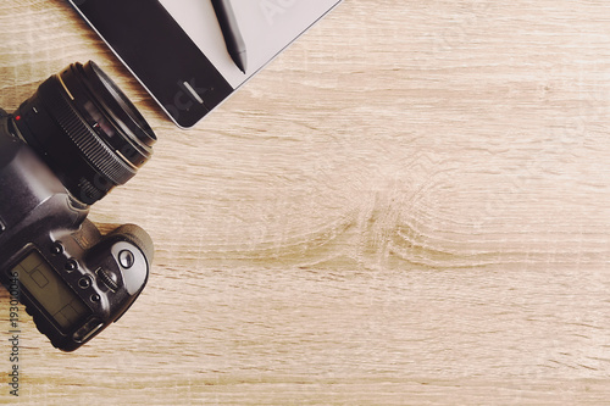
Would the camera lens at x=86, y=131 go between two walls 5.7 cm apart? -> nope
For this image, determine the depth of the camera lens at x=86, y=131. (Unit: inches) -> The camera lens at x=86, y=131 sits 18.0 in from the camera.
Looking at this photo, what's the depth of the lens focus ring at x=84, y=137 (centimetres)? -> The distance between the lens and the lens focus ring at x=84, y=137 is 45.8 cm.
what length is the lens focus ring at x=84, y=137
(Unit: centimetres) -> A ruler laid along the lens focus ring at x=84, y=137 would read about 7.3 cm.
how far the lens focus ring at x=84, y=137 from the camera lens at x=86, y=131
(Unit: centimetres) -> Between the lens focus ring at x=84, y=137 and the camera lens at x=86, y=131, the distance is 0.4 cm.
